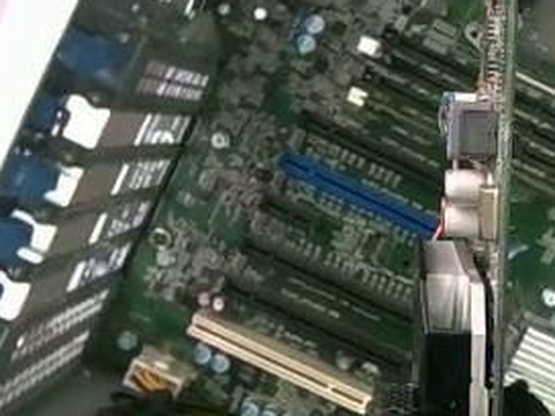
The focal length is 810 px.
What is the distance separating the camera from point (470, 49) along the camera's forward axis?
0.346m

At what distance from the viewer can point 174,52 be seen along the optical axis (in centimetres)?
29.3

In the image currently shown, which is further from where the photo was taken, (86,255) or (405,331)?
(405,331)

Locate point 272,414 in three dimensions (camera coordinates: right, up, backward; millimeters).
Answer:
(-1, -91, -367)

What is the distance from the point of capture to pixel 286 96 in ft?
1.186

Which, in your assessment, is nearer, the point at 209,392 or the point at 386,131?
the point at 386,131

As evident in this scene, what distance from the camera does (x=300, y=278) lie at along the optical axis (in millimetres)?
366

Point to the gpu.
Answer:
(472, 278)

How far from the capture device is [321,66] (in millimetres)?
355

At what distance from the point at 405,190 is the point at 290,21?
9.1 centimetres

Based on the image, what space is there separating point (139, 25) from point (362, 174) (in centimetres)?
12.4

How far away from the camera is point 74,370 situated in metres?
0.372

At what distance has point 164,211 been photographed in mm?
376

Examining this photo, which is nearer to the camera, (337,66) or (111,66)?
(111,66)

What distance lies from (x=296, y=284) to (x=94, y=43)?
0.514 feet

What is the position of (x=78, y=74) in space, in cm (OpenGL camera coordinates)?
(-5.9, 4.1, -25.6)

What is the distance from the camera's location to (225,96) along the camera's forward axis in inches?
14.42

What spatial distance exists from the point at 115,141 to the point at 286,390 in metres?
0.148
